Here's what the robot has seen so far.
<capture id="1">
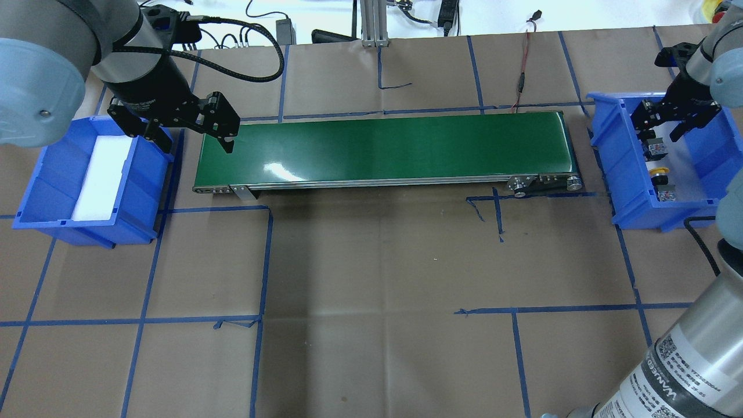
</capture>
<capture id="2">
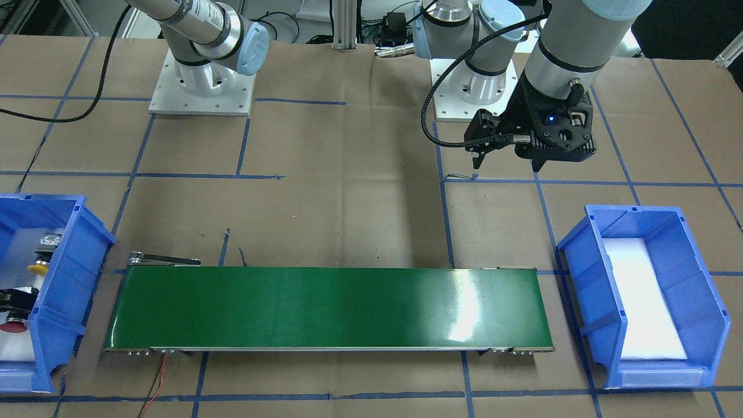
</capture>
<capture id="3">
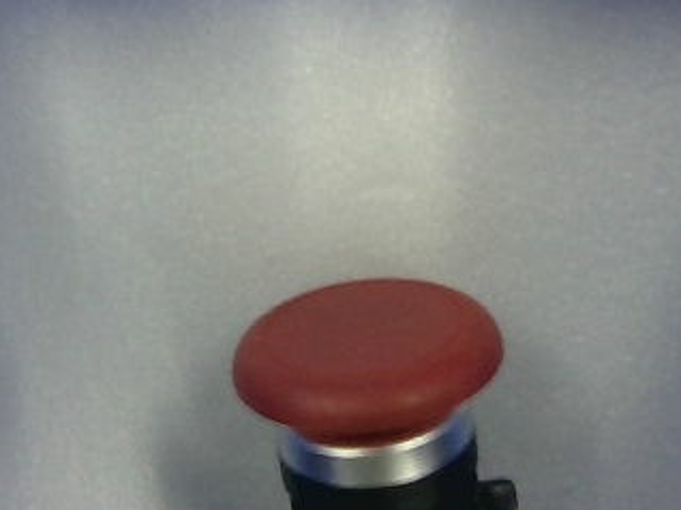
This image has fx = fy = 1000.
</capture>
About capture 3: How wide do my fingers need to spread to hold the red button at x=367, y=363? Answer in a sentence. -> Side to side, the width of the red button at x=367, y=363 is about 0.039 m.
